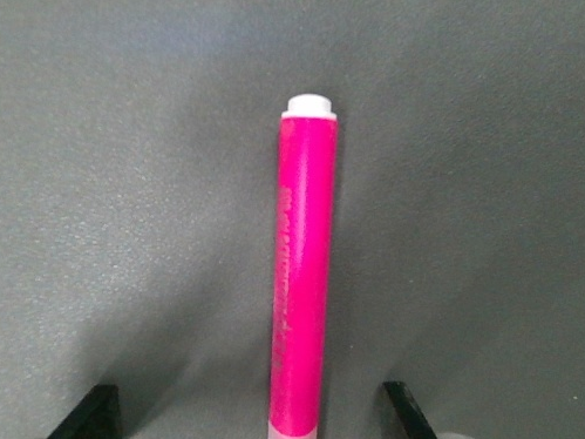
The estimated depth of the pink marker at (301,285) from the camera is 5 in.
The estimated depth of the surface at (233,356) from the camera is 6 in.
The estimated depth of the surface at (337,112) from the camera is 5 in.
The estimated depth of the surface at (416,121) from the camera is 6 in.
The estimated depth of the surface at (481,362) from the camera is 6 in.
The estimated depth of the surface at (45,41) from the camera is 5 in.
